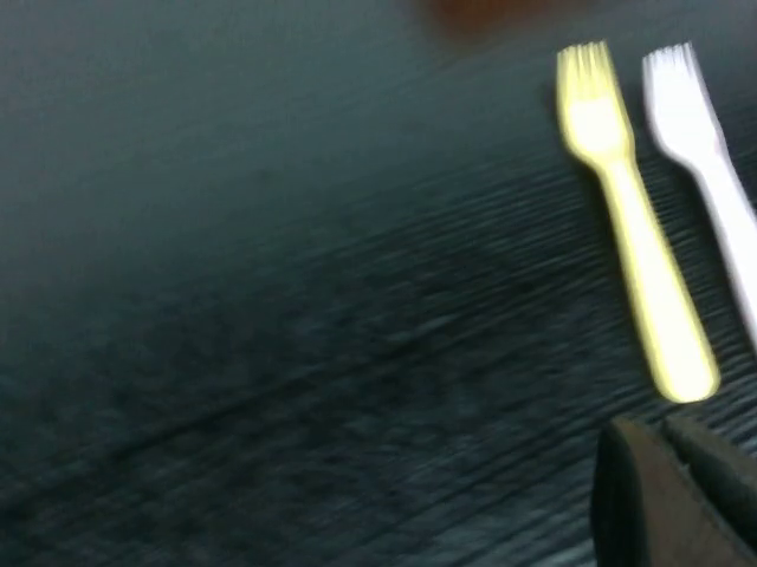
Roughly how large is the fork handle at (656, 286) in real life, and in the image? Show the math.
Physical size: about 11.4 cm
Endpoints: (615, 161), (694, 400)
Size in pixels = sqrt((694 - 615)^2 + (400 - 161)^2) = 252 px
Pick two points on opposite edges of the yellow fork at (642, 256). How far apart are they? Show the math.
Physical size: about 17.6 cm
Endpoints: (569, 48), (692, 400)
Size in pixels = sqrt((692 - 569)^2 + (400 - 48)^2) = 373 px
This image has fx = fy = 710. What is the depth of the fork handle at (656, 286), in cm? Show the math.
Distance = focal length * physical size / size in pixels = 710 * 11.4 / 252 = 32.1 cm
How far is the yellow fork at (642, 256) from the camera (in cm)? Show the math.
Distance = focal length * physical size / size in pixels = 710 * 17.6 / 373 = 33.5 cm
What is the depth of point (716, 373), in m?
0.31
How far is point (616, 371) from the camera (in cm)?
31.3
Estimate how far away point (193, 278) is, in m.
0.30
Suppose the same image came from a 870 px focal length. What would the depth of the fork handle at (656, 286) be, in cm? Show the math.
Distance = focal length * physical size / size in pixels = 870 * 11.4 / 252 = 39.4 cm
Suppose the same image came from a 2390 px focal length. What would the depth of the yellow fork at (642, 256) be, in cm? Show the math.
Distance = focal length * physical size / size in pixels = 2390 * 17.6 / 373 = 112.8 cm
